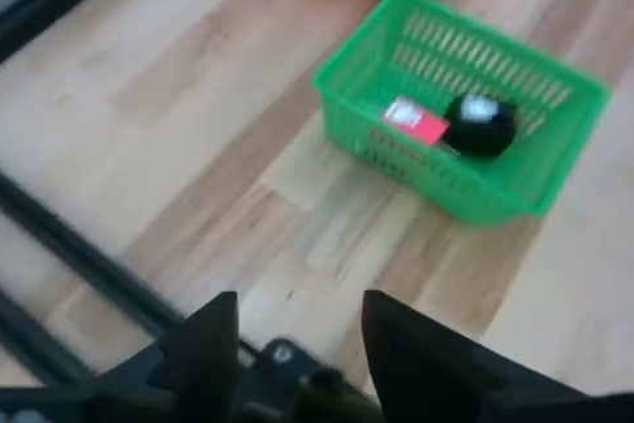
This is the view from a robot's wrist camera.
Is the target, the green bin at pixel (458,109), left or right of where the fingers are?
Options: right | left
right

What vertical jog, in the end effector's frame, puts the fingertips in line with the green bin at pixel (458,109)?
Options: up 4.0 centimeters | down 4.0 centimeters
up 4.0 centimeters

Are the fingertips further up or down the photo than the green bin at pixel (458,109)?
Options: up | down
down

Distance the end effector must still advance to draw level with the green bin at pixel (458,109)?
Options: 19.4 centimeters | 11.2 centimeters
19.4 centimeters

